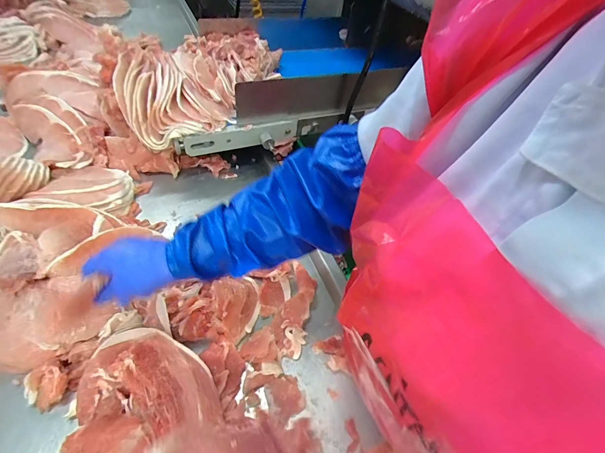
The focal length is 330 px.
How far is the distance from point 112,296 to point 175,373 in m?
0.133

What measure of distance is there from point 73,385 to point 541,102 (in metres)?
0.614

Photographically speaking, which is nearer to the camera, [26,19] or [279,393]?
[279,393]

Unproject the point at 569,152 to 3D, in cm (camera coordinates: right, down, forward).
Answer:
(10.9, -3.0, 13.3)

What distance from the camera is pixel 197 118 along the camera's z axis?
0.721 meters

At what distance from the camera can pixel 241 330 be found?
527 millimetres

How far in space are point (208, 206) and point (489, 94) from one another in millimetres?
639

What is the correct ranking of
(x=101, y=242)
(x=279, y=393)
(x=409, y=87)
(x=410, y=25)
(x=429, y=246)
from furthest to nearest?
(x=410, y=25)
(x=101, y=242)
(x=279, y=393)
(x=409, y=87)
(x=429, y=246)

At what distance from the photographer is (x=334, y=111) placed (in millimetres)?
829

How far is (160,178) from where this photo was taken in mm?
782

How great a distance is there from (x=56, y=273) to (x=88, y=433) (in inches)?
10.12

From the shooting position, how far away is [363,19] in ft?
3.529

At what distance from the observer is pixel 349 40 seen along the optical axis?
1.106 meters

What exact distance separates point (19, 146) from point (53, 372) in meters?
0.664

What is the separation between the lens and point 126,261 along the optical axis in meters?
0.412

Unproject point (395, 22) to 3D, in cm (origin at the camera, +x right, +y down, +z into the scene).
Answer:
(20.7, -45.6, 72.8)

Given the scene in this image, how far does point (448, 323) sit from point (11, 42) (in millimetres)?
1781

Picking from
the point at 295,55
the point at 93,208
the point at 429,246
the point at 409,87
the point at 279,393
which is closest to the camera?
the point at 429,246

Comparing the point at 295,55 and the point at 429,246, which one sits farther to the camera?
the point at 295,55

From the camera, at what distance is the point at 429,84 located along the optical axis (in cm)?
21.7

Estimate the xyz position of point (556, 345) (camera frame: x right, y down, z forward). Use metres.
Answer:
(0.107, 0.050, 0.137)

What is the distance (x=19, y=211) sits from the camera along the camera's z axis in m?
0.562

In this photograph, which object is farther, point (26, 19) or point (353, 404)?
point (26, 19)
